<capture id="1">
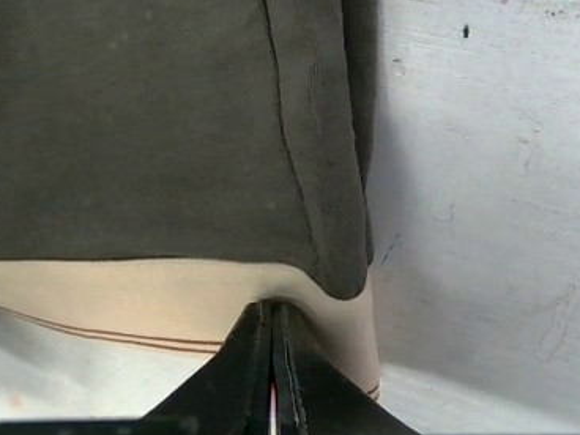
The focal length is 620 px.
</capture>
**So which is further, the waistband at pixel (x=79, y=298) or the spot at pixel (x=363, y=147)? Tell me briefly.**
That would be the waistband at pixel (x=79, y=298).

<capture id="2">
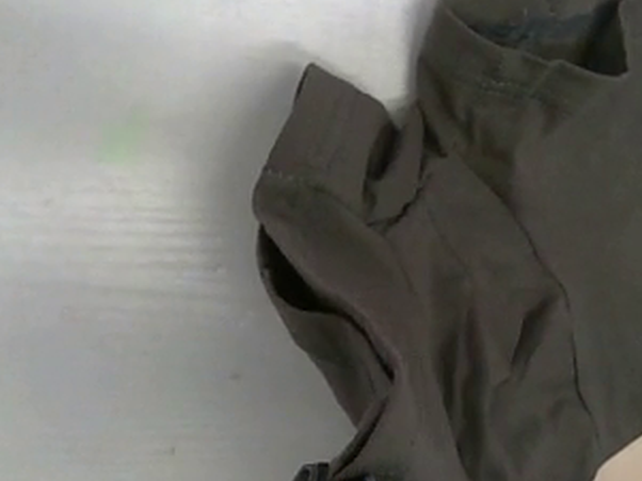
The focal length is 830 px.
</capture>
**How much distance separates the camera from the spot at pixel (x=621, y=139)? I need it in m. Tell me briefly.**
Approximately 0.305 meters.

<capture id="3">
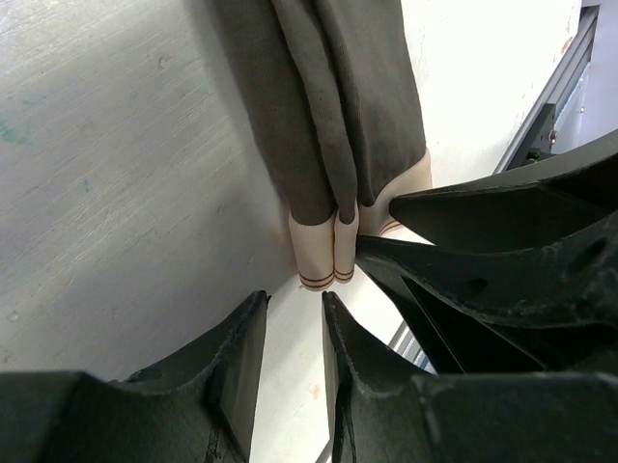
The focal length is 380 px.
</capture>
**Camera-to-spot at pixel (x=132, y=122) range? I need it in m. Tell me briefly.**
Looks like 0.099 meters.

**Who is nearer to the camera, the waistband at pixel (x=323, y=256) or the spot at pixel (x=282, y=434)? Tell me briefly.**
The nearer one is the waistband at pixel (x=323, y=256).

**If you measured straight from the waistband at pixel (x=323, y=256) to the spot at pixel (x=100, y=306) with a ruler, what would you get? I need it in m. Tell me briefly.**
roughly 0.078 meters

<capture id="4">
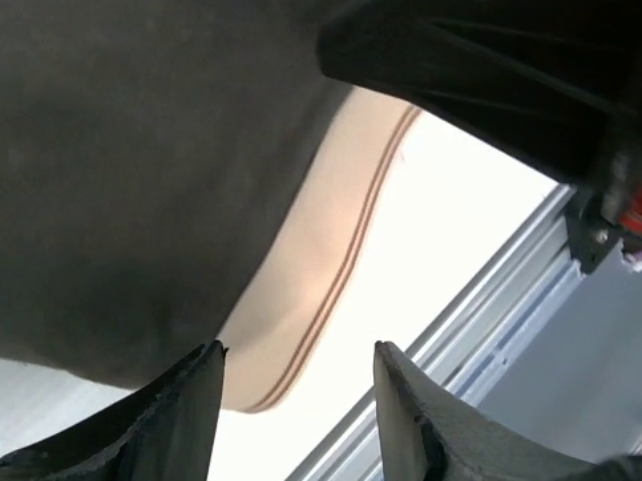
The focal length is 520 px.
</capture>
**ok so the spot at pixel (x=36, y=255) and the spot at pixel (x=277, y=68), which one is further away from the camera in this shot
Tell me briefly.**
The spot at pixel (x=277, y=68), I'd say.

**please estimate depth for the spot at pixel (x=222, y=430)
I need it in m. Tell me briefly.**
Roughly 0.215 meters from the viewpoint.

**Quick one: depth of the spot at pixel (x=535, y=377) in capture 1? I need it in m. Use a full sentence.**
The camera is 0.140 meters from the spot at pixel (x=535, y=377) in capture 1.

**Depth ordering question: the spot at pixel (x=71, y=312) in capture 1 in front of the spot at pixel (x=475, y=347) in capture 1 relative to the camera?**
nope

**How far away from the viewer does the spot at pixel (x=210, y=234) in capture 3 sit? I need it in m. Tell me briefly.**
Looks like 0.127 meters.

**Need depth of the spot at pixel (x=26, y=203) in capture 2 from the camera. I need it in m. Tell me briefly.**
0.261 meters.

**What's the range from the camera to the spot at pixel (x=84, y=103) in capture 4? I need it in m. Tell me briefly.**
0.139 meters from the camera.

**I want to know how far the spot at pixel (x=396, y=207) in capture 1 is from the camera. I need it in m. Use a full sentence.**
The spot at pixel (x=396, y=207) in capture 1 sits about 0.131 meters away.

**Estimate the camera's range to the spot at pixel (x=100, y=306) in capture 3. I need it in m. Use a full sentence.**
The spot at pixel (x=100, y=306) in capture 3 sits about 0.104 meters away.

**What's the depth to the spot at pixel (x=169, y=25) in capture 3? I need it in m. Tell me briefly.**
It's about 0.100 meters away.

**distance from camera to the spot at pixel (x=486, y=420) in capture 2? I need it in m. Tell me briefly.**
0.311 meters.

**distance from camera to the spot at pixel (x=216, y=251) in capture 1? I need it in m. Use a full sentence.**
The camera is 0.148 meters from the spot at pixel (x=216, y=251) in capture 1.

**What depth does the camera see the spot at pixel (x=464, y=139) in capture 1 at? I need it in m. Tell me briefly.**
Looks like 0.118 meters.

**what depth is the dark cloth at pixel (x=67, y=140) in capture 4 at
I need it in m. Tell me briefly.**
Around 0.140 meters.

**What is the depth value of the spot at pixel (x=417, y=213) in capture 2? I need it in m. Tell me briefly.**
0.282 meters from the camera.

